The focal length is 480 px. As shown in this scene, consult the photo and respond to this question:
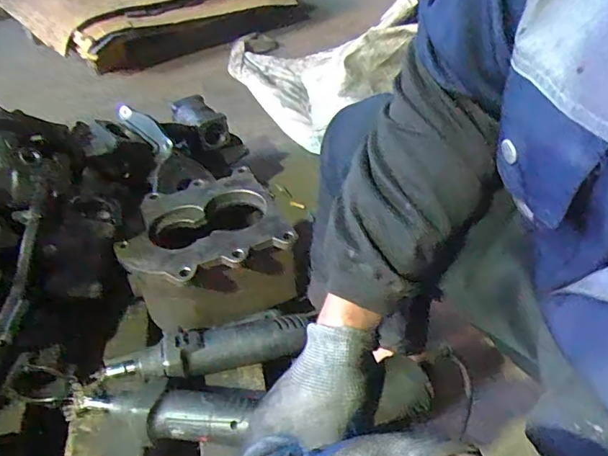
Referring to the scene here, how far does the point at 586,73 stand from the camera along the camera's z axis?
206mm

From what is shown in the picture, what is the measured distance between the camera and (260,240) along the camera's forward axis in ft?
2.152

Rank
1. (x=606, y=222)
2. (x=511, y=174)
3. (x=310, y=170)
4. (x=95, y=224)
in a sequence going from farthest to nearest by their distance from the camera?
(x=310, y=170), (x=95, y=224), (x=511, y=174), (x=606, y=222)

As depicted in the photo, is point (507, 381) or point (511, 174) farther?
point (507, 381)

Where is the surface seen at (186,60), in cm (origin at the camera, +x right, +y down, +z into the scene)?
(-46.4, -66.3, 191.2)

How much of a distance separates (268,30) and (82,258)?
1.625 meters

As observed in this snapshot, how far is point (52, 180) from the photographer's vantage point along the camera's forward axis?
740 millimetres

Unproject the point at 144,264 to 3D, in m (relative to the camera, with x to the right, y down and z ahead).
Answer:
(-0.208, 0.047, 0.630)

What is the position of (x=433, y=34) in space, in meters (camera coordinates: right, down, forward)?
(0.090, -0.134, 0.334)

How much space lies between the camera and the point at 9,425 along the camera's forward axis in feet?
2.063

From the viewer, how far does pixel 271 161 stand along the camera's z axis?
1263 millimetres

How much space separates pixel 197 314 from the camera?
27.05 inches

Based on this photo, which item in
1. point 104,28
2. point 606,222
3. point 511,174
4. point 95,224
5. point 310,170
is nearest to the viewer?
point 606,222

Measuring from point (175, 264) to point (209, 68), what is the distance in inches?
52.96

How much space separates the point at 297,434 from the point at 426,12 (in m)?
0.317

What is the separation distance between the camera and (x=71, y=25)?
1.837 m

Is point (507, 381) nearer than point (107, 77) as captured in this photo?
Yes

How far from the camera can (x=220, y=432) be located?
22.10 inches

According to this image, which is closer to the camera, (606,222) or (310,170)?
(606,222)

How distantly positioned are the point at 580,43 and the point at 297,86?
57.15 inches

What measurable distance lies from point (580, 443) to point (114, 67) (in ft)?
6.603

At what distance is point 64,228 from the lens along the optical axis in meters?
0.615

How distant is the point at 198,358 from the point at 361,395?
350 mm
